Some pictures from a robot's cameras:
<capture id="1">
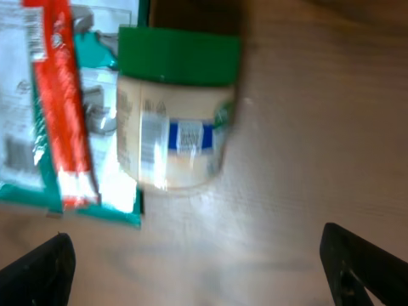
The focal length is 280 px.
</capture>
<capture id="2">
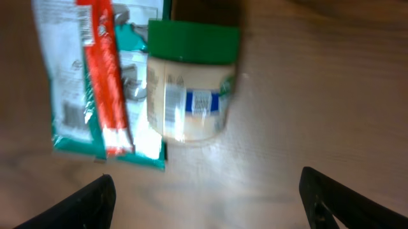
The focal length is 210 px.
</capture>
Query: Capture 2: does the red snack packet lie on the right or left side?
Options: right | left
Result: left
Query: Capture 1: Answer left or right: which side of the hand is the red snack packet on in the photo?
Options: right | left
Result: left
